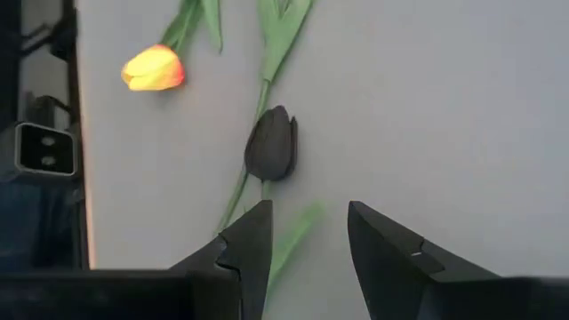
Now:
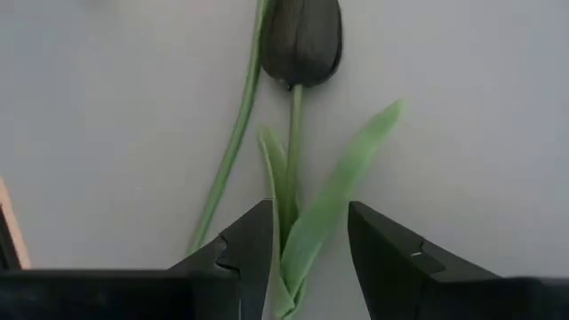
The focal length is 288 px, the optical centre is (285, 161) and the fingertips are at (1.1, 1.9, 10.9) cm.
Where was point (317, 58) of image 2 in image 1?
[273, 165]
